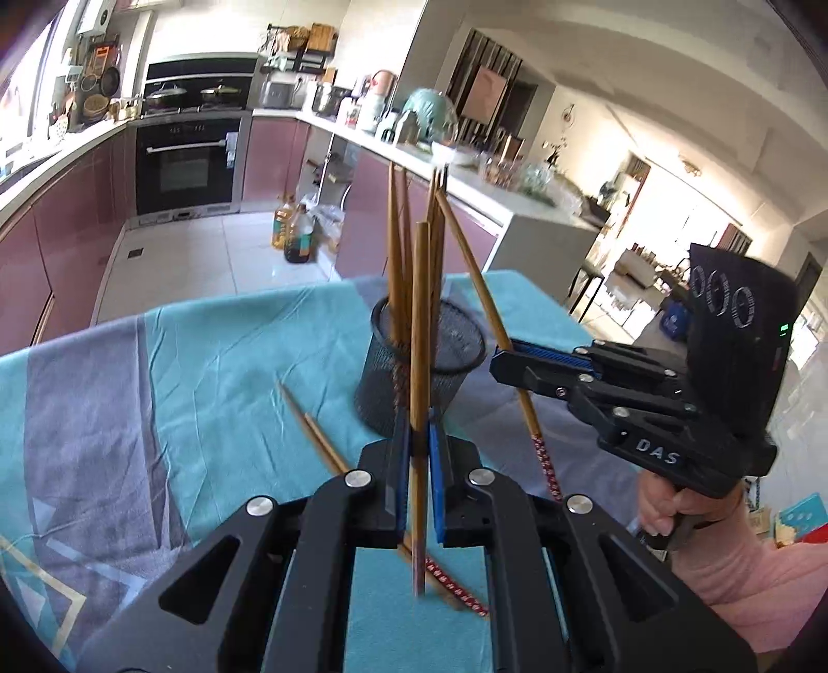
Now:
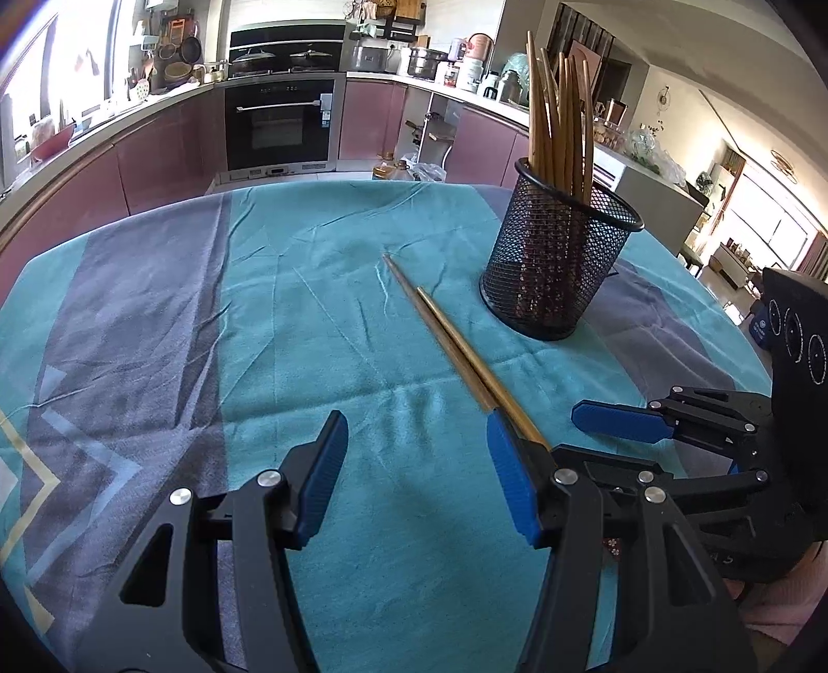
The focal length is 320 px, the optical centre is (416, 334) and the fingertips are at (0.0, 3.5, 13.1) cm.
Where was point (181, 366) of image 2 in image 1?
[148, 502]
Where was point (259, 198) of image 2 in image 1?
[168, 324]
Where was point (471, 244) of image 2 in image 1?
[349, 355]
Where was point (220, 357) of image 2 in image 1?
[174, 493]
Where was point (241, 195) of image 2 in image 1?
[153, 321]
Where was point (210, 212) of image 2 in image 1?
[129, 341]
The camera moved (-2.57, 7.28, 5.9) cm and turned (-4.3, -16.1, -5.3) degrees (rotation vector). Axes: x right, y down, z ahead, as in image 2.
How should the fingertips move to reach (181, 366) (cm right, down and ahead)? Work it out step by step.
Same point in image 1: (148, 502)
Lens distortion: too large to triangulate
Estimated depth ≈ 13.8 cm
Right of the camera ≈ -12.7 cm
Down from the camera ≈ 1.7 cm
From the fingertips = (right, down, depth) − fingertips = (-12.7, 1.7, 13.8) − (0.0, 3.5, 13.1) = (-12.7, -1.8, 0.7) cm
Would the fingertips close on that exact spot? no
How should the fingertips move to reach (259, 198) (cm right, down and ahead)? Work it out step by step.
Same point in image 1: (168, 324)
Lens distortion: too large to triangulate
Estimated depth ≈ 24.6 cm
Right of the camera ≈ -14.4 cm
Down from the camera ≈ -12.4 cm
From the fingertips = (right, down, depth) − fingertips = (-14.4, -12.4, 24.6) − (0.0, 3.5, 13.1) = (-14.4, -15.9, 11.5) cm
Would the fingertips close on that exact spot? no
